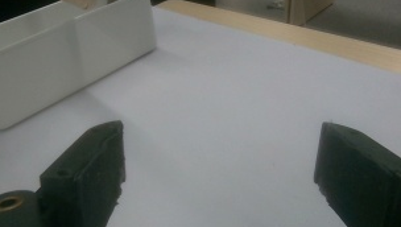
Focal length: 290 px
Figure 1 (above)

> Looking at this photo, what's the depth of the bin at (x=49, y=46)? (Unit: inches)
13.4 inches.
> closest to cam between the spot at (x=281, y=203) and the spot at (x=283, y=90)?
The spot at (x=281, y=203).
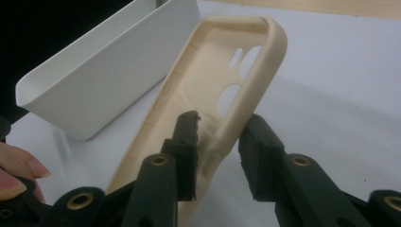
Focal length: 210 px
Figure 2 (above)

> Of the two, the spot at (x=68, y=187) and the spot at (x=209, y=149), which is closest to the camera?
The spot at (x=209, y=149).
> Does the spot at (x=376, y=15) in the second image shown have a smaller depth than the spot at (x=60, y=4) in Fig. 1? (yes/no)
Yes.
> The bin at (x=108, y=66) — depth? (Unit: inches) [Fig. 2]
10.3 inches.
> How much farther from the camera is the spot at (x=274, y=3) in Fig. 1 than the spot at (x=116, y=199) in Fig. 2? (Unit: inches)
85.3 inches.
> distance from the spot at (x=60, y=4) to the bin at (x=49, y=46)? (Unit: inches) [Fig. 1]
4.6 inches.
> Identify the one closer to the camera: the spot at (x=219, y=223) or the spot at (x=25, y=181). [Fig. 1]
The spot at (x=219, y=223).
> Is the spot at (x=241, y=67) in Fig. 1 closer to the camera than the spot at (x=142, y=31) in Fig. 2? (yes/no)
No.
